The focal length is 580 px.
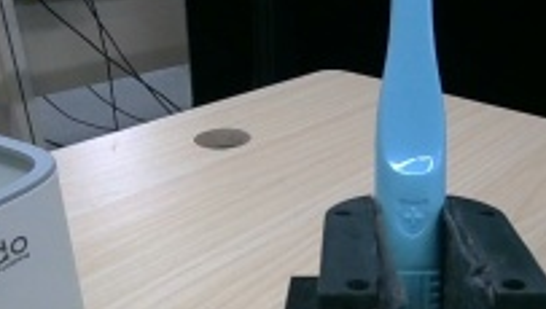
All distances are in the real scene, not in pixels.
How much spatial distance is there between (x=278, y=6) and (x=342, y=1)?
0.539ft

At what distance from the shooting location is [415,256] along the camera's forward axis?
9.3 cm

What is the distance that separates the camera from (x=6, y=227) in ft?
0.605

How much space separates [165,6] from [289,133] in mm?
1355

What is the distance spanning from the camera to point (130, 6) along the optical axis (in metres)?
1.714

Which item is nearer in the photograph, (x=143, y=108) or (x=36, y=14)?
(x=36, y=14)

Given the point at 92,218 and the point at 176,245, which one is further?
the point at 92,218

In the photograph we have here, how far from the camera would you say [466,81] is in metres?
1.211

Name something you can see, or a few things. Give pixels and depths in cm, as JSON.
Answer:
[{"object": "toothbrush", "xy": [410, 151], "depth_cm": 9.1}]

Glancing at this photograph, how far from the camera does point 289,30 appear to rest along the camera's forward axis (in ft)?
4.877

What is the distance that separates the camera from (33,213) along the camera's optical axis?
193mm

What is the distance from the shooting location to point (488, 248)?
80 millimetres

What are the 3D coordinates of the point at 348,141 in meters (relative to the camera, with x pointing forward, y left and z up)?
(0.510, -0.068, 0.012)

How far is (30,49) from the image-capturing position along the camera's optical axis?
157.4 centimetres

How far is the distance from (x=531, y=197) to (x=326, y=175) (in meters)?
0.153

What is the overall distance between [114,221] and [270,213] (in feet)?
0.329

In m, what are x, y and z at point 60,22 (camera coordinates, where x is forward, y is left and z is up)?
(1.603, 0.527, 0.330)

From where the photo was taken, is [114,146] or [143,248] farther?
[114,146]
